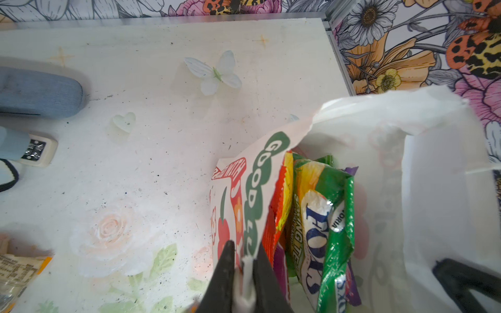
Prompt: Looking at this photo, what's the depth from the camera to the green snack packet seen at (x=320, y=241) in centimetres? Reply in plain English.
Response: Its depth is about 12.7 cm.

